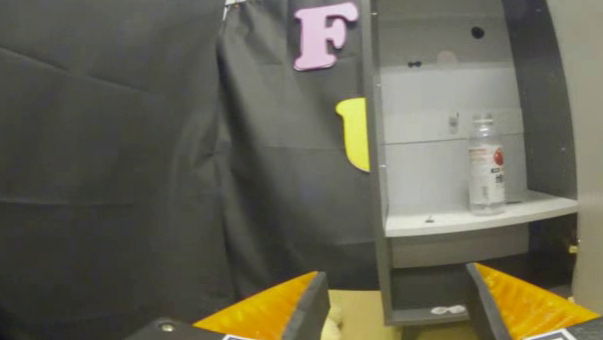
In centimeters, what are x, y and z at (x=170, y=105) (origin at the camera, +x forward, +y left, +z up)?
(109.2, 49.6, 23.5)

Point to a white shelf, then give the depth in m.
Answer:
(480, 213), 0.503 m

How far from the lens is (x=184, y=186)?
112.4cm

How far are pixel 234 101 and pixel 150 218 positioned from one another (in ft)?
2.09

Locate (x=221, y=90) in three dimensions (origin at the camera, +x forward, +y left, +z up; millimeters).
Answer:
(1316, 360, 366)

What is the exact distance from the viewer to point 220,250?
1219 millimetres

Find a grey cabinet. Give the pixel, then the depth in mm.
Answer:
[378,140], 526 mm

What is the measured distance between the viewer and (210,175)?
1243 millimetres

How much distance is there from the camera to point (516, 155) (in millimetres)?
670

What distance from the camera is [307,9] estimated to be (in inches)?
51.76

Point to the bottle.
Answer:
(487, 165)

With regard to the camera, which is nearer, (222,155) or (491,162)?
(491,162)

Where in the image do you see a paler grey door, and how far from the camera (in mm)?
[600, 120], 291 mm

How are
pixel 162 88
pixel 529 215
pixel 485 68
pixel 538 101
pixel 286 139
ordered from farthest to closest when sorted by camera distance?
pixel 286 139 → pixel 162 88 → pixel 485 68 → pixel 538 101 → pixel 529 215

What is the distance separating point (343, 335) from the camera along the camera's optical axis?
68.3 centimetres

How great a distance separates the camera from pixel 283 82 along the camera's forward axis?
128.0cm

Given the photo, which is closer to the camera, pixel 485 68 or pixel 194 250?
pixel 485 68

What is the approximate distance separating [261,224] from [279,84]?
64.0 cm

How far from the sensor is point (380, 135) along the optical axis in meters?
0.60

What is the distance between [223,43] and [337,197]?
921 mm

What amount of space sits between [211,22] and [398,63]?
98.7 cm
